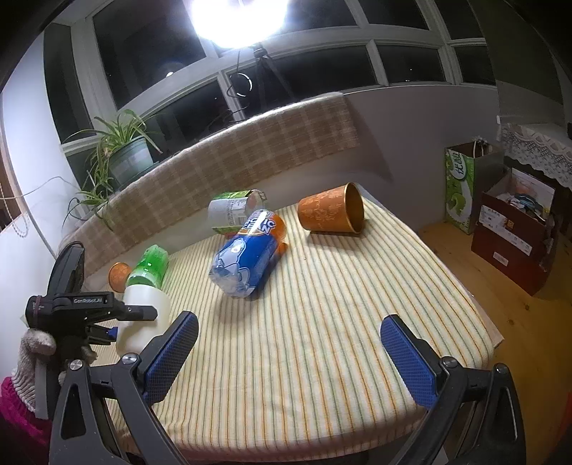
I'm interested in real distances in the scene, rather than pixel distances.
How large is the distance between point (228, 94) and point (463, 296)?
1.22 metres

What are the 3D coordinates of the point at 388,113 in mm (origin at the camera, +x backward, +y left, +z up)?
(-404, -235, 312)

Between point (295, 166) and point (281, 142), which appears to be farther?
point (295, 166)

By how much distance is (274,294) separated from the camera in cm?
27.3

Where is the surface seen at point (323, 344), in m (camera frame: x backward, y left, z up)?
(-0.197, -0.036, -0.094)

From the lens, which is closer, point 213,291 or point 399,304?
point 399,304

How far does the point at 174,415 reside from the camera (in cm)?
16.6

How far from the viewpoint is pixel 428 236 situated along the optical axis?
0.57 m

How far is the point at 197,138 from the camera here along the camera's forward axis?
3.410 ft

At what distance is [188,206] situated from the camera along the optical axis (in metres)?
0.45

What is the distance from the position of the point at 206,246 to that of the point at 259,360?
299 millimetres

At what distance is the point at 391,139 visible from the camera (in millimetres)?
442

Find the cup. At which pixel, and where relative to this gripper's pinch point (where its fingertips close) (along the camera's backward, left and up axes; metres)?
(143, 335), offset (-0.079, 0.173, -0.068)

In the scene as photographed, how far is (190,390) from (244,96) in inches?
48.04

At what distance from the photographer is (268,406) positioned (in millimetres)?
161

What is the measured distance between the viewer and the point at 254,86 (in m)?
0.92

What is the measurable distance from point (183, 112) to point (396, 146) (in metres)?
1.08
